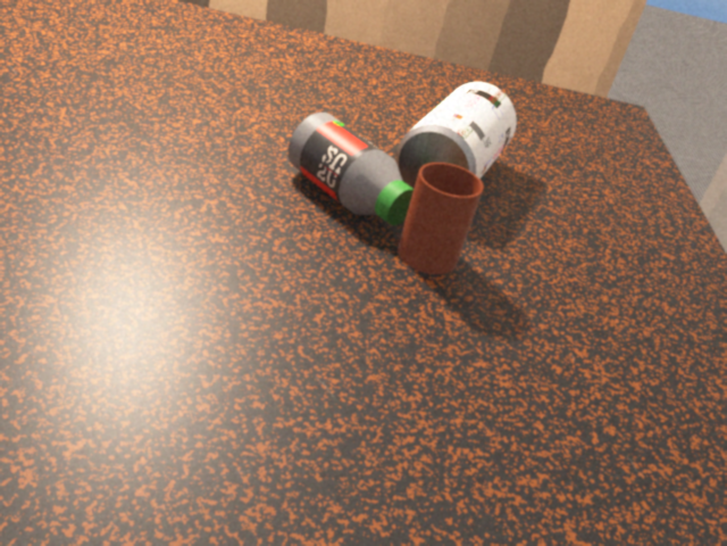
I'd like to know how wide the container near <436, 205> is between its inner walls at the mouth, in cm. roughly 4.1 centimeters
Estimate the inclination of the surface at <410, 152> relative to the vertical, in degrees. roughly 0 degrees
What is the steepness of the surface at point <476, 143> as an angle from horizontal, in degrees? roughly 45 degrees
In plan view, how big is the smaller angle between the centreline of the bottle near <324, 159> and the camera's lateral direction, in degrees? roughly 47 degrees
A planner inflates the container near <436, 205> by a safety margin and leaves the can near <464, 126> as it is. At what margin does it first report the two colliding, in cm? roughly 4.2 centimeters
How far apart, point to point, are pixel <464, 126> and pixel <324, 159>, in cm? roughly 11.1 centimeters
